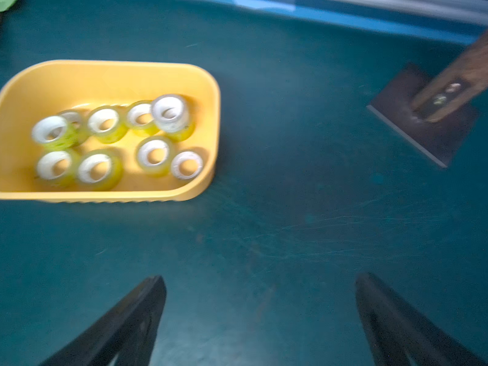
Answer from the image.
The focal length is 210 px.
Not the length, the width: how wide is the green-printed roll @ (157, 142)?
(a) 5 centimeters
(b) 9 centimeters
a
Estimate how far from the lens the green-printed roll @ (157, 142) is.
(a) 28 centimeters
(b) 58 centimeters
(c) 120 centimeters
(d) 14 centimeters
a
